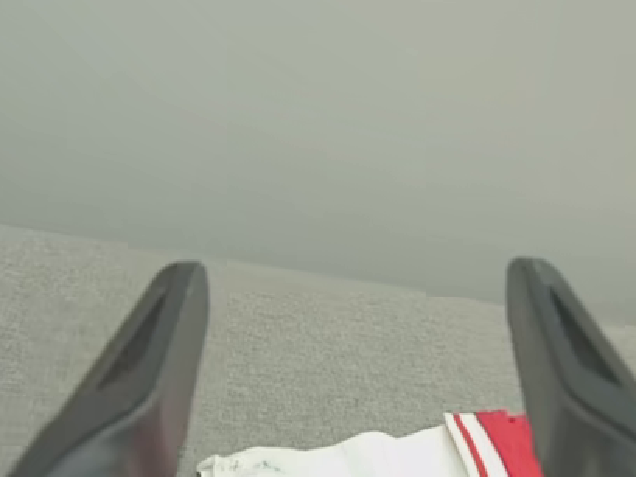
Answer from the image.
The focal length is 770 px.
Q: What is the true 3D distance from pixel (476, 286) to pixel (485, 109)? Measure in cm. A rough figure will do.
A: 19 cm or so.
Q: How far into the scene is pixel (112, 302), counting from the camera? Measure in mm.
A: Roughly 383 mm.
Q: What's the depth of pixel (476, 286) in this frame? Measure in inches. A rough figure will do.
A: It's roughly 30 in from the lens.
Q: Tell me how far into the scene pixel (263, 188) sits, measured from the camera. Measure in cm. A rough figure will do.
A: It's about 69 cm away.
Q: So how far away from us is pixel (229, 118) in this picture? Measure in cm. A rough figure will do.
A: Its depth is about 66 cm.
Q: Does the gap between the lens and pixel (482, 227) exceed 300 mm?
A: yes
